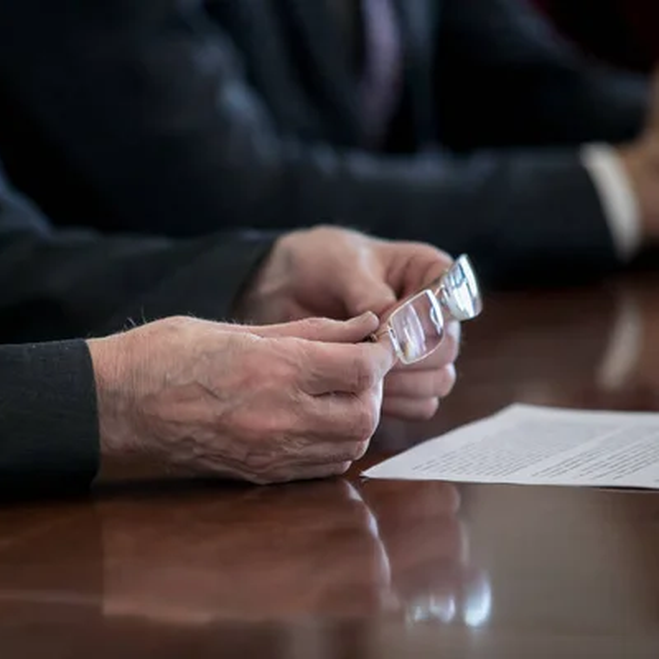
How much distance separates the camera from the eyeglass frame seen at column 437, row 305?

1.214m.

